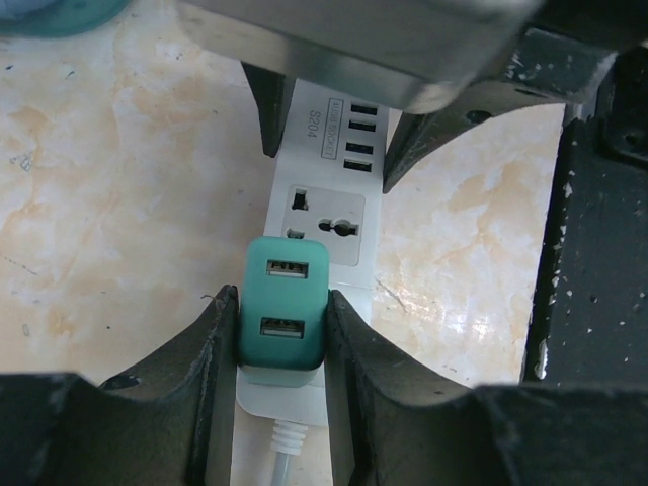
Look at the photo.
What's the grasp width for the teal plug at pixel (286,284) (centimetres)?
approximately 2.5 centimetres
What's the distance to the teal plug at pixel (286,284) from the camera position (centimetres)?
approximately 12.9 centimetres
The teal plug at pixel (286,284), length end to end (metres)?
approximately 0.039 metres
